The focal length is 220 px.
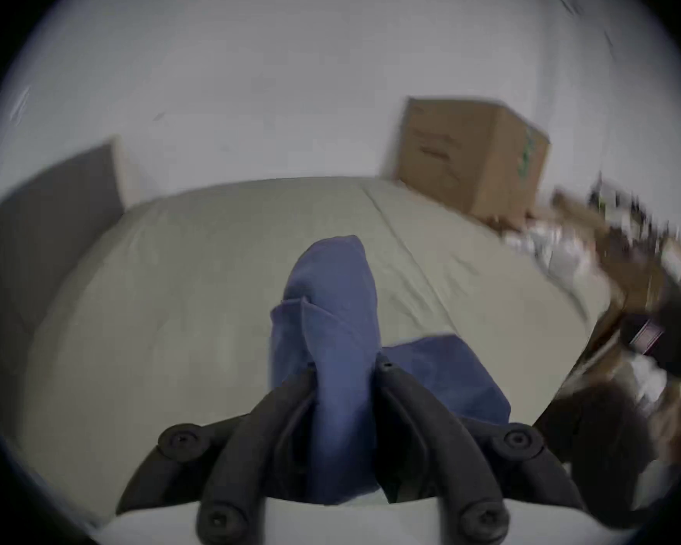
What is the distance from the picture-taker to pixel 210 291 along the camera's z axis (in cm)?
34.8

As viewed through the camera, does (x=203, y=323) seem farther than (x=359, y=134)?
No

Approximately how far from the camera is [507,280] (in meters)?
0.429

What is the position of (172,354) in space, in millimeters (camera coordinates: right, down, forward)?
(-239, 117, 241)

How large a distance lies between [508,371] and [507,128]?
85.3 cm

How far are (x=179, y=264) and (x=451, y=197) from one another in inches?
38.26

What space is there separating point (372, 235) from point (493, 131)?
616 millimetres

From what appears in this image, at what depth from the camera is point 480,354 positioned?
0.877 ft

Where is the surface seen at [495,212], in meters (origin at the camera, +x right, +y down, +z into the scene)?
(0.693, -0.265, 0.801)

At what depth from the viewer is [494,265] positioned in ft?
1.585

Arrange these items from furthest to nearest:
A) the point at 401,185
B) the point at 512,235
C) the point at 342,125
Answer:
the point at 401,185
the point at 342,125
the point at 512,235

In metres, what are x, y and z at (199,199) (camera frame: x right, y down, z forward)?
(-0.564, -0.282, 0.731)

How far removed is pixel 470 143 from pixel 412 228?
0.473 meters

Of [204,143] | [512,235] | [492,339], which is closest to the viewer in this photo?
[492,339]

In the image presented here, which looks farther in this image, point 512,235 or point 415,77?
point 415,77

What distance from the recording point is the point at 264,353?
0.265 meters

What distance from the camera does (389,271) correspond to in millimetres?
424

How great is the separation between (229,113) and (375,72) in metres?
0.744

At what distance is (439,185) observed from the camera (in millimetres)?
873

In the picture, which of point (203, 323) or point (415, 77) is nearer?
point (203, 323)

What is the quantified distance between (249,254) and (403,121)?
1.118 m

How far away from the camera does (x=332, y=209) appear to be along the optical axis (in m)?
0.678

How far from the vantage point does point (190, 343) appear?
0.855 ft
